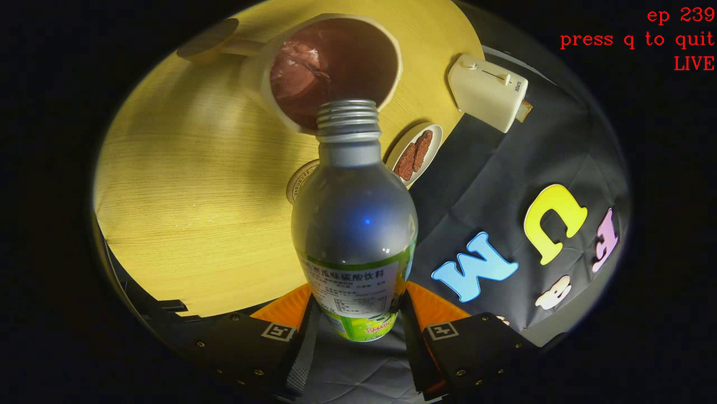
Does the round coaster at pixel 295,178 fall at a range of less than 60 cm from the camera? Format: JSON {"estimate": true}
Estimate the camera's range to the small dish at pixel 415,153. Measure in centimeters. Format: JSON {"estimate_cm": 43}
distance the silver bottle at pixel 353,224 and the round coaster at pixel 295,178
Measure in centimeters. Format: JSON {"estimate_cm": 22}
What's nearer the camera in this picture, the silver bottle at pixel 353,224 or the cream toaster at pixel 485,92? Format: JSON {"estimate": "silver bottle"}
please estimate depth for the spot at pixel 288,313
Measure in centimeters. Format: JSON {"estimate_cm": 9}
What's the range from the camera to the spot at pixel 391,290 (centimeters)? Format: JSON {"estimate_cm": 9}
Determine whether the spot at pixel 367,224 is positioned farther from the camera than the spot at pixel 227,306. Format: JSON {"estimate": false}
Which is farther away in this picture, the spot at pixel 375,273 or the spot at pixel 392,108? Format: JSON {"estimate": "spot at pixel 392,108"}
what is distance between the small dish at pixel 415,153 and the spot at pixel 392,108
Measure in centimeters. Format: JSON {"estimate_cm": 18}
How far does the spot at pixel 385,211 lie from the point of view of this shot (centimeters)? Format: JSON {"estimate_cm": 7}
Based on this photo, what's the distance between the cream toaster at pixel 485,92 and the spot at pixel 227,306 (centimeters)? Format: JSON {"estimate_cm": 91}
